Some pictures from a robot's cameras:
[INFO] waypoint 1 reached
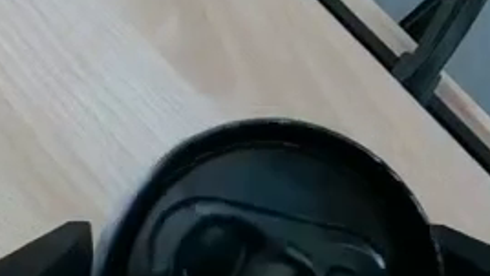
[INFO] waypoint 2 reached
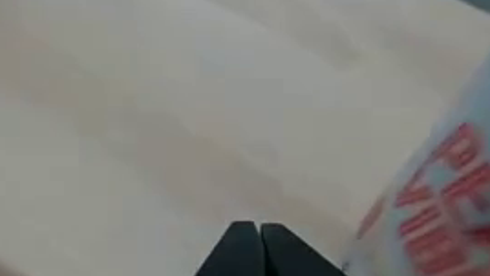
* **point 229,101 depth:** 0.199 m
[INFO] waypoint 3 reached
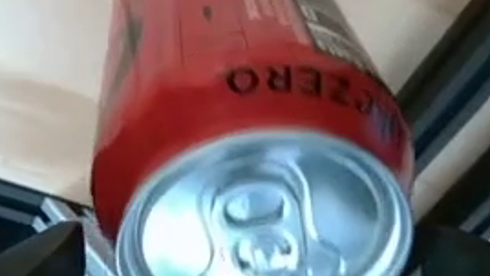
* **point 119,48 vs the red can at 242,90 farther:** Point 119,48
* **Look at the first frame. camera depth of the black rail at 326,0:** 0.281 m
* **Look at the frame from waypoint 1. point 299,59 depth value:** 0.268 m
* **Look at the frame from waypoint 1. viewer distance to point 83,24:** 0.253 m
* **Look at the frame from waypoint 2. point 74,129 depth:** 0.179 m
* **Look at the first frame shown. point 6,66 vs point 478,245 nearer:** Point 478,245
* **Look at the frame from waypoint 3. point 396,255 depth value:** 0.113 m
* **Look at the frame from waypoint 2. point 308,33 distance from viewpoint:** 0.227 m
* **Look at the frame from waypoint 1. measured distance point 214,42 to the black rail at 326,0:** 0.059 m
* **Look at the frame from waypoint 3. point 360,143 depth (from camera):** 0.102 m
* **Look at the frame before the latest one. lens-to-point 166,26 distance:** 0.213 m
